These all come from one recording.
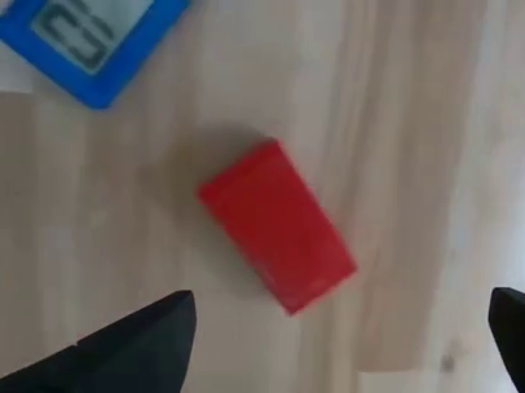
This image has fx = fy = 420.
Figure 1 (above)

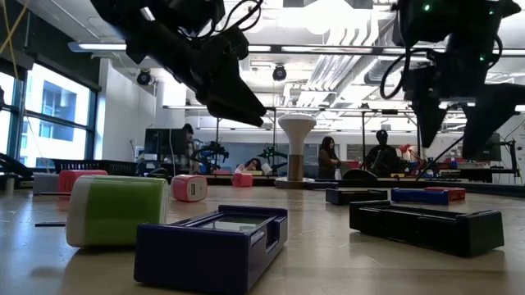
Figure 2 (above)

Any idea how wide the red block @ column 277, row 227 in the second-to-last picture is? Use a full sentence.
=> To grasp the red block @ column 277, row 227 in the second-to-last picture, the gripper must open about 0.034m.
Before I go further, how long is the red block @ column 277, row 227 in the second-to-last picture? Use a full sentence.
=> From one end to the other, the red block @ column 277, row 227 in the second-to-last picture is roughly 0.060m.
